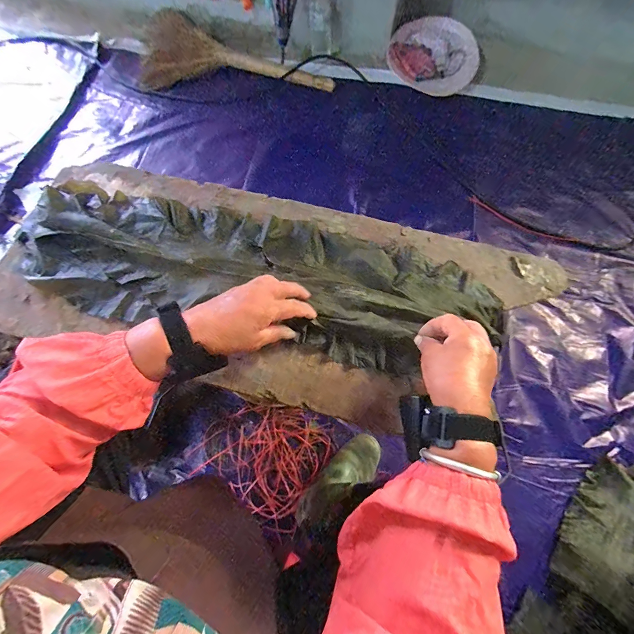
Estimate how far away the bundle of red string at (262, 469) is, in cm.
72.2
